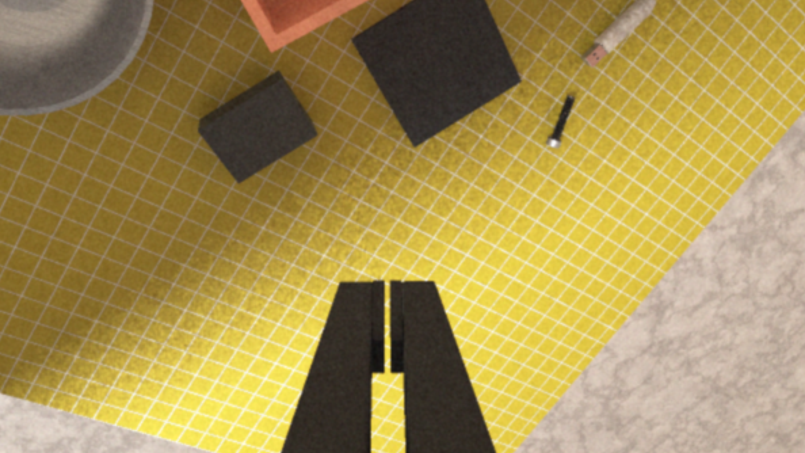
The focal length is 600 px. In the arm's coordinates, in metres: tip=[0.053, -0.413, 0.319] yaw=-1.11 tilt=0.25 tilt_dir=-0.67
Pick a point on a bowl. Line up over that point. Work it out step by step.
Bowl: at (54, 7)
Where the gripper would land: (288, 44)
Error right in the picture ≈ -0.114 m
Error up in the picture ≈ 0.024 m
Picture right, in the arm's axes = (cos(yaw), sin(yaw)) = (cos(-1.11), sin(-1.11)) = (0.445, -0.896)
Picture up, in the arm's axes = (-sin(yaw), cos(yaw)) = (0.896, 0.445)
Move = error right × picture right + error up × picture up = -0.114 × (0.445, -0.896) + 0.024 × (0.896, 0.445) = (-0.029, 0.113) m
Target = tip + move = (0.053, -0.413) + (-0.029, 0.113) = (0.024, -0.300) m
Distance to move = √((-0.029)² + 0.113²) = 0.117 m
Lined up to begin with (within 0.02 m)? 0.117 ≥ 0.02, so no
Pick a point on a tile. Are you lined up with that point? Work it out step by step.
Tile: at (438, 57)
Where the gripper would land: (288, 44)
Error right in the picture ≈ 0.085 m
Error up in the picture ≈ -0.011 m
Picture right, in the arm's axes = (cos(yaw), sin(yaw)) = (cos(-1.11), sin(-1.11)) = (0.445, -0.896)
Picture up, in the arm's axes = (-sin(yaw), cos(yaw)) = (0.896, 0.445)
Move = error right × picture right + error up × picture up = 0.085 × (0.445, -0.896) + (-0.011) × (0.896, 0.445) = (0.028, -0.081) m
Target = tip + move = (0.053, -0.413) + (0.028, -0.081) = (0.081, -0.494) m
Distance to move = √(0.028² + (-0.081)²) = 0.086 m
Lined up (within 0.02 m)? 0.086 ≥ 0.02, so no
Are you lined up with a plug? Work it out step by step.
Plug: at (618, 30)
Where the gripper would land: (288, 44)
Error right in the picture ≈ 0.195 m
Error up in the picture ≈ 0.000 m
Picture right, in the arm's axes = (cos(yaw), sin(yaw)) = (cos(-1.11), sin(-1.11)) = (0.445, -0.896)
Picture up, in the arm's axes = (-sin(yaw), cos(yaw)) = (0.896, 0.445)
Move = error right × picture right + error up × picture up = 0.195 × (0.445, -0.896) + 0.000 × (0.896, 0.445) = (0.087, -0.175) m
Target = tip + move = (0.053, -0.413) + (0.087, -0.175) = (0.140, -0.588) m
Distance to move = √(0.087² + (-0.175)²) = 0.195 m
Lined up (within 0.02 m)? 0.195 ≥ 0.02, so no
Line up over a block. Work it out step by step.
Block: at (258, 128)
Where the gripper would land: (288, 44)
Error right in the picture ≈ -0.021 m
Error up in the picture ≈ -0.040 m
Picture right, in the arm's axes = (cos(yaw), sin(yaw)) = (cos(-1.11), sin(-1.11)) = (0.445, -0.896)
Picture up, in the arm's axes = (-sin(yaw), cos(yaw)) = (0.896, 0.445)
Move = error right × picture right + error up × picture up = -0.021 × (0.445, -0.896) + (-0.040) × (0.896, 0.445) = (-0.045, 0.001) m
Target = tip + move = (0.053, -0.413) + (-0.045, 0.001) = (0.008, -0.412) m
Distance to move = √((-0.045)² + 0.001²) = 0.045 m
Lined up to begin with (within 0.02 m)? 0.045 ≥ 0.02, so no
